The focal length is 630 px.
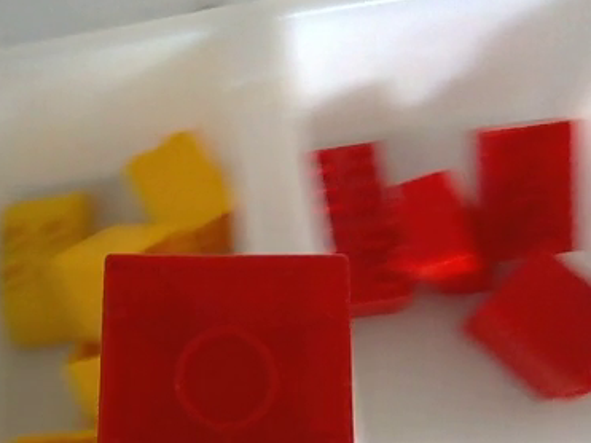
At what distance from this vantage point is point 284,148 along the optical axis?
0.182 metres

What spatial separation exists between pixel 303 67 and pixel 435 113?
71 millimetres

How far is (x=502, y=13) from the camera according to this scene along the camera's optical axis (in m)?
0.213

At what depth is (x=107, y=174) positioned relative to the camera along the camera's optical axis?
0.869 feet

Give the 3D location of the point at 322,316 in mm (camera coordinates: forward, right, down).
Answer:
(75, 3, 11)

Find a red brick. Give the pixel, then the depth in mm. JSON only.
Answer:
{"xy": [225, 424], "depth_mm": 71}

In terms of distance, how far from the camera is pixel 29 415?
22.5cm

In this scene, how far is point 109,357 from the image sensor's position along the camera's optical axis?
0.072m

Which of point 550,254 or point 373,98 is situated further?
point 373,98

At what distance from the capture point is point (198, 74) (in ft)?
0.705

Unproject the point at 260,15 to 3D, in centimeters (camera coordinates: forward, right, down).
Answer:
(20.2, -1.1, -6.5)

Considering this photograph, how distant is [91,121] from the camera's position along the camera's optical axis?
229mm

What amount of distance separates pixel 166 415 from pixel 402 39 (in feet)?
0.577

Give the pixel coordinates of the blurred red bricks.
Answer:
[472, 252]

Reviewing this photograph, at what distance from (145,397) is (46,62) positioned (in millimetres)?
165

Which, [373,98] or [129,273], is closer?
[129,273]

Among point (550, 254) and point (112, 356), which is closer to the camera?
point (112, 356)

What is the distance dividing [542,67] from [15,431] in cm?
23.4

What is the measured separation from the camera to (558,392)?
0.214 metres
